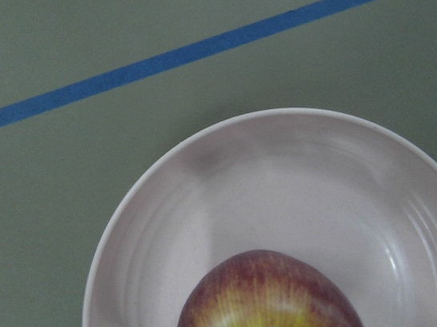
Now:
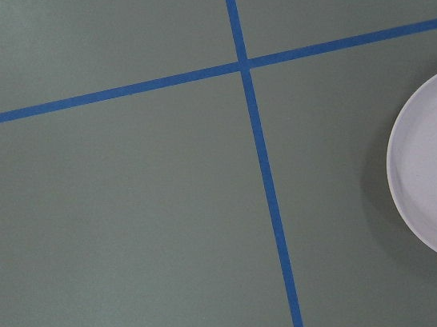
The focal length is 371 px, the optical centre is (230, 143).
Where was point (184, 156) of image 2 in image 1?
out of view
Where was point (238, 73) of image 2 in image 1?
out of view
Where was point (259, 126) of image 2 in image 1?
out of view
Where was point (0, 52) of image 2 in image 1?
out of view
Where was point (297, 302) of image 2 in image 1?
out of view
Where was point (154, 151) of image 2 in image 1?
out of view
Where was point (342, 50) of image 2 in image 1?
[13, 125]
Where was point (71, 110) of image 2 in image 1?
out of view
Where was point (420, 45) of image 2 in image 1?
[157, 98]
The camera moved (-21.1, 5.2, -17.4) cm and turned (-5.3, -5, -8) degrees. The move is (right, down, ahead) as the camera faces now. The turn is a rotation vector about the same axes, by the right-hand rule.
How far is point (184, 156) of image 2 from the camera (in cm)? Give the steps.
Match in image 1: out of view, so can't triangulate
Depth by eye: about 39.1 cm
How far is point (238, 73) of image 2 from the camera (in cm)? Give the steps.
Match in image 1: out of view, so can't triangulate
Depth by eye: about 38.8 cm
